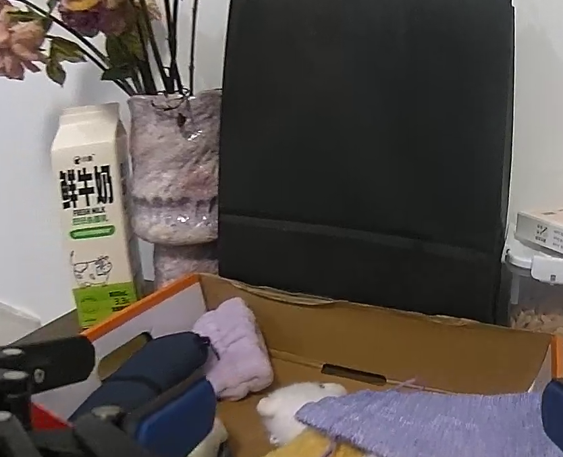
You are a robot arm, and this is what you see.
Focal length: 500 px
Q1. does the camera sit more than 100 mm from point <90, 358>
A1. Yes.

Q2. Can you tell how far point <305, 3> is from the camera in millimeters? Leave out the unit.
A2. 390

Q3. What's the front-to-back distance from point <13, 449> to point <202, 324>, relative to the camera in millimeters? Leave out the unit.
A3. 359

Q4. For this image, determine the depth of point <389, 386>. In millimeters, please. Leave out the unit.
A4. 399

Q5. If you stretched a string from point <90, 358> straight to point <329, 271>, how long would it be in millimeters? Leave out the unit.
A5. 260

